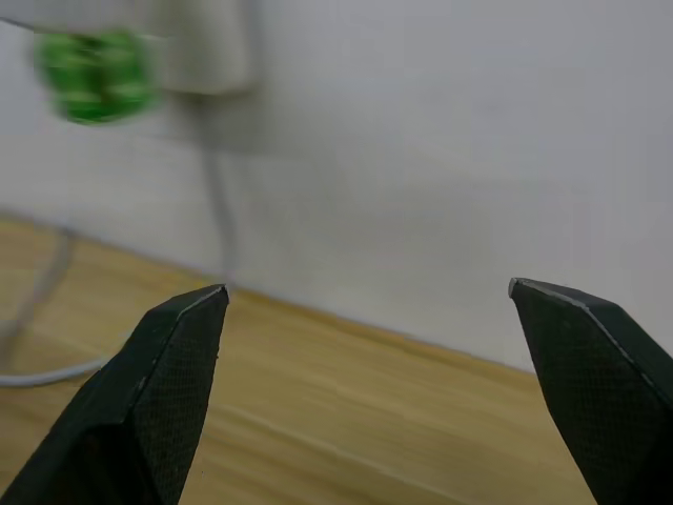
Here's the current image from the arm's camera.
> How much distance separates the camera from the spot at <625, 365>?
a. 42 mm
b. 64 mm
b
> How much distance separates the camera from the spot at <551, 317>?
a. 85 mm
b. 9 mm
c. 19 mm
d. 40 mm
a
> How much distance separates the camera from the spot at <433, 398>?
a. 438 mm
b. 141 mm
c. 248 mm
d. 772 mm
c
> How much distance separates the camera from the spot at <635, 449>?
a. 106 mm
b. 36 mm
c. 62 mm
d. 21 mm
c
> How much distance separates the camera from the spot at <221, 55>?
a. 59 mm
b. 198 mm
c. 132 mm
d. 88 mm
b
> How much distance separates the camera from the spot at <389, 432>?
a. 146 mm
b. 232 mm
b
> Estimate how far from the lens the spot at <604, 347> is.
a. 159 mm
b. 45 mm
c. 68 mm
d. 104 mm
c
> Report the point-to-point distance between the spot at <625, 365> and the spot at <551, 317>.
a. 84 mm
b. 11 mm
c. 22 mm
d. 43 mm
c
